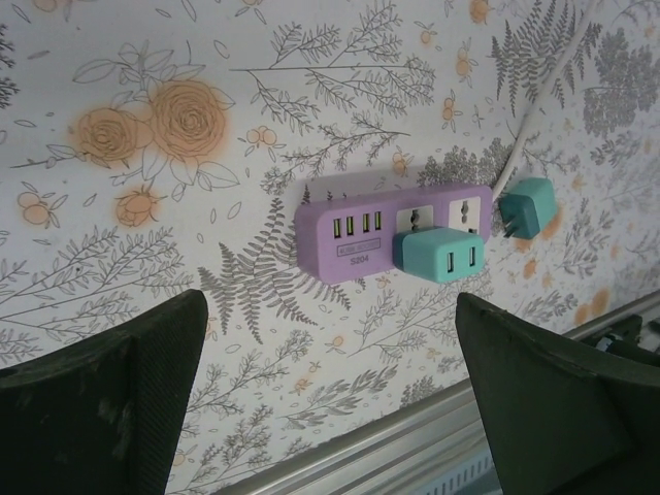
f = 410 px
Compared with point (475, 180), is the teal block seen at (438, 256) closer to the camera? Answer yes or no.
yes
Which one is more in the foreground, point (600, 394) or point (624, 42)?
point (600, 394)
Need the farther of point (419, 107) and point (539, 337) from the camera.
point (419, 107)
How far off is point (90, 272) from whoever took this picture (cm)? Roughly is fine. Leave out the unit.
22
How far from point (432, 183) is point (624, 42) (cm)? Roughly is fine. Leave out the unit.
29
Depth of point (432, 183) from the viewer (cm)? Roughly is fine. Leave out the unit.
32
